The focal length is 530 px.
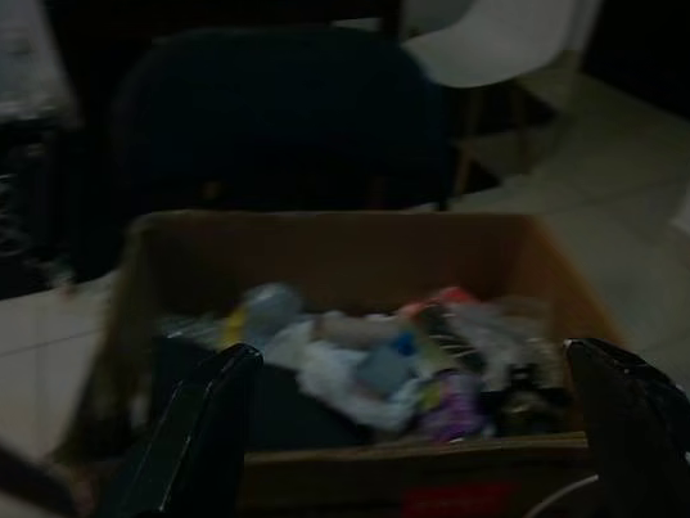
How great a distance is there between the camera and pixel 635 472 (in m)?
0.080

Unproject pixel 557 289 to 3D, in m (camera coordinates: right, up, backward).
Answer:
(0.230, -0.034, -0.564)

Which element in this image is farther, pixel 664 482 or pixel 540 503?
pixel 540 503

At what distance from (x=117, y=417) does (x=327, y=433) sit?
176mm

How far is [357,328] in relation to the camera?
56.4 cm

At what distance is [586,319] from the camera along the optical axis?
0.512 metres

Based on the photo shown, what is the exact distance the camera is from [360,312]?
2.170ft

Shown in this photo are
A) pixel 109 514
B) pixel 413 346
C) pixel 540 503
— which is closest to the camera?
pixel 109 514

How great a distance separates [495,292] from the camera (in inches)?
25.99

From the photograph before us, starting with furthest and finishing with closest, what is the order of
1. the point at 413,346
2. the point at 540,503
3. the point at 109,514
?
the point at 413,346
the point at 540,503
the point at 109,514

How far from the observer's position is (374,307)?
0.660m

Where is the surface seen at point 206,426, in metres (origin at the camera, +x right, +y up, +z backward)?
(-0.021, -0.025, -0.078)

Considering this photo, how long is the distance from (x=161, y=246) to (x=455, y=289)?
34.5 cm

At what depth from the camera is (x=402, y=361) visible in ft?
1.754

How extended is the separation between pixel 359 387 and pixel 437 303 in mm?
173

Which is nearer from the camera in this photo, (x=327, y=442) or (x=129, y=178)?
(x=327, y=442)

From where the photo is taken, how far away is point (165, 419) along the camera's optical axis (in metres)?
0.079

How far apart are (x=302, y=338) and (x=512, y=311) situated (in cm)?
22.7

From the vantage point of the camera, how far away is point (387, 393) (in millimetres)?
493

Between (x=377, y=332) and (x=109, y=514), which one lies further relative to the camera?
(x=377, y=332)

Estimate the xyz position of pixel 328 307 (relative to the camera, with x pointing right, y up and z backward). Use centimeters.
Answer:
(-2.0, -6.1, -65.4)

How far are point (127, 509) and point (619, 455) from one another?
0.075 m

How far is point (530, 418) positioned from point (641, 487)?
43.5 cm
